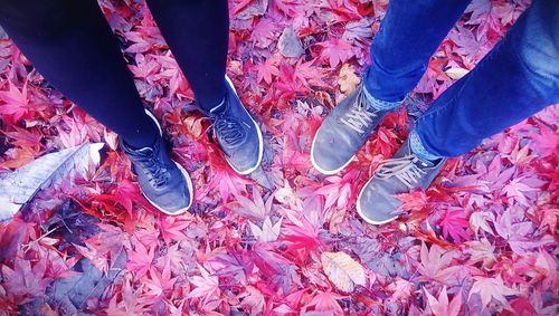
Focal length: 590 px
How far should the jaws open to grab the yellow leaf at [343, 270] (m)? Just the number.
0.07
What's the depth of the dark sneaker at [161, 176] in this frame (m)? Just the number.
1.26
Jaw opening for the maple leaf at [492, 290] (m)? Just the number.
0.09
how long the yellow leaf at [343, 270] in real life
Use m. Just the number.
0.11
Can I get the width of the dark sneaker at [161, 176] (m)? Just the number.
0.10
